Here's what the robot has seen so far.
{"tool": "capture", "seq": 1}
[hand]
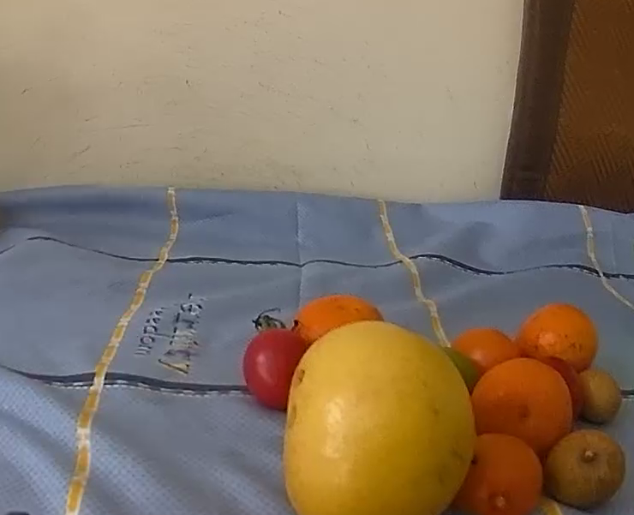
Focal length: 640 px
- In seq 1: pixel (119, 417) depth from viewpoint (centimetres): 22.0
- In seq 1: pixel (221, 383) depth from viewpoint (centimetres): 25.2
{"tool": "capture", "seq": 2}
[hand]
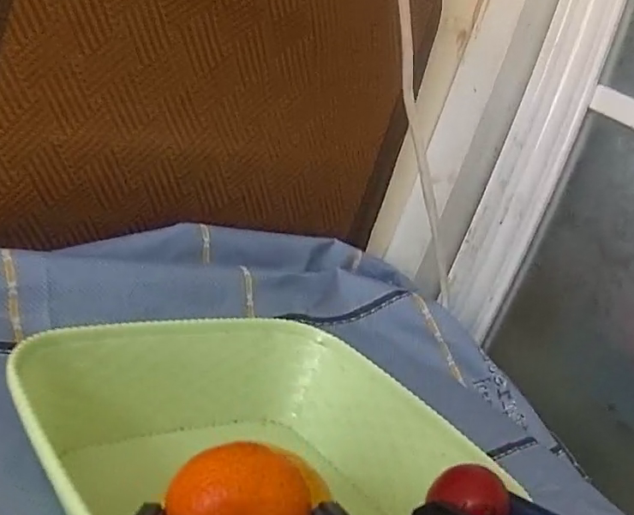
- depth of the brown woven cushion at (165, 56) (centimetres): 37.3
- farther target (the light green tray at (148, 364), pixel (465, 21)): pixel (465, 21)
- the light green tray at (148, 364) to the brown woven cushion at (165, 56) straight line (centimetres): 20.1
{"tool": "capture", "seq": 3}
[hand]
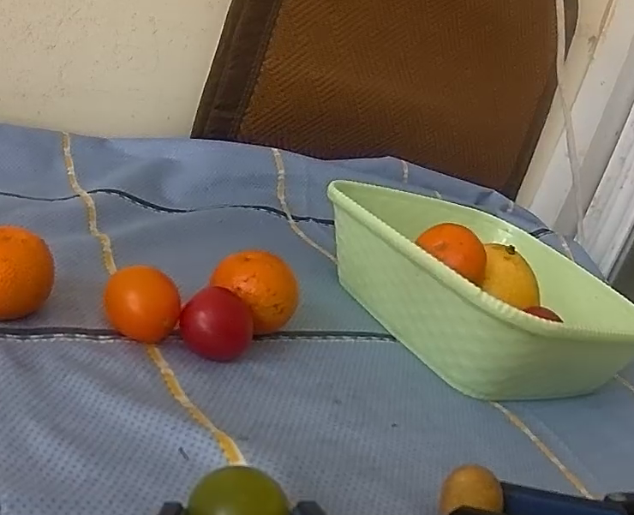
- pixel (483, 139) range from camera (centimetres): 62.9
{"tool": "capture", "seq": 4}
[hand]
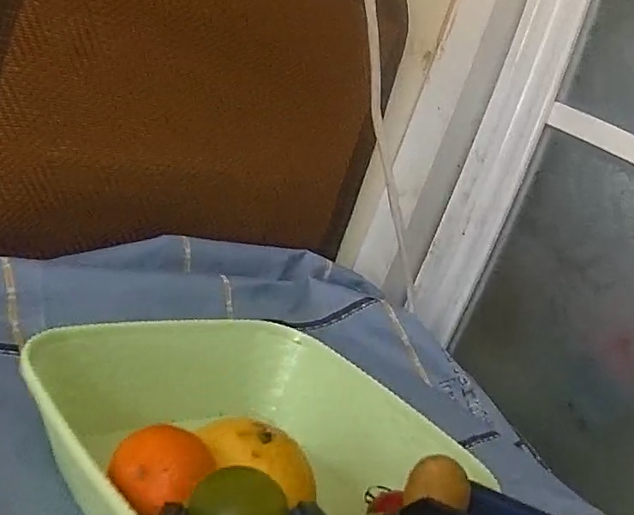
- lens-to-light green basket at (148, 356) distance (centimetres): 30.0
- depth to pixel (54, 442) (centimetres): 22.0
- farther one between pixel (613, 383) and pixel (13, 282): pixel (613, 383)
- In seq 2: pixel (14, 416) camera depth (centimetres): 25.9
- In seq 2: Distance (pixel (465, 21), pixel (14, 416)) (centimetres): 49.5
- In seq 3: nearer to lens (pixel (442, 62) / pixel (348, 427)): pixel (348, 427)
